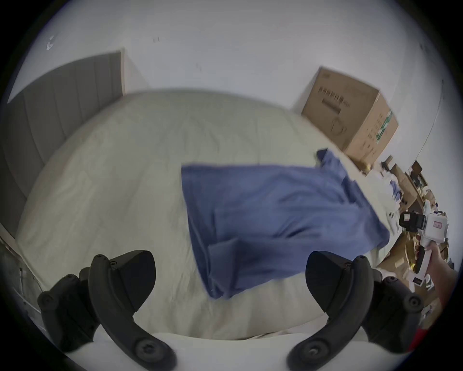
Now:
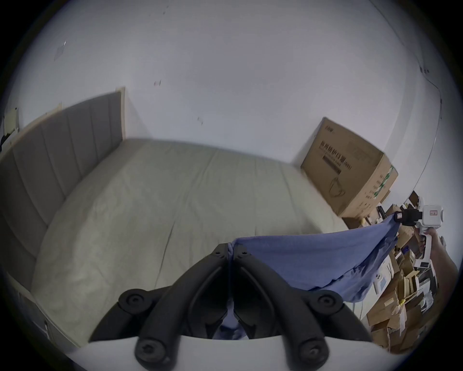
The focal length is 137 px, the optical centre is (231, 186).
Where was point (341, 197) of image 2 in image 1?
[343, 134]
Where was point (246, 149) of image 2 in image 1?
[245, 93]
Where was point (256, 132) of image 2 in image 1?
[254, 76]
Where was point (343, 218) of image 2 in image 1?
[348, 156]
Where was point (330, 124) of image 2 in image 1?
[327, 71]
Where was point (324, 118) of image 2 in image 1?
[321, 67]
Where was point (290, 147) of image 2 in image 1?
[289, 93]
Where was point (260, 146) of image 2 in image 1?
[259, 90]
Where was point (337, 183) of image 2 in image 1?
[338, 122]
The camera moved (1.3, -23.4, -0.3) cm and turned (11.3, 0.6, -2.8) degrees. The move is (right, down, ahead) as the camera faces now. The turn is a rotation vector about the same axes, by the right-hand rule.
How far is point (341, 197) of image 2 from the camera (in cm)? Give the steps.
Match in image 1: (343, 134)
Lens distortion: too large to triangulate
Depth ~ 69.3 cm
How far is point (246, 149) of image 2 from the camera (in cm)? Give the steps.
Match in image 1: (245, 93)
Lens distortion: too large to triangulate
Depth ~ 101.8 cm
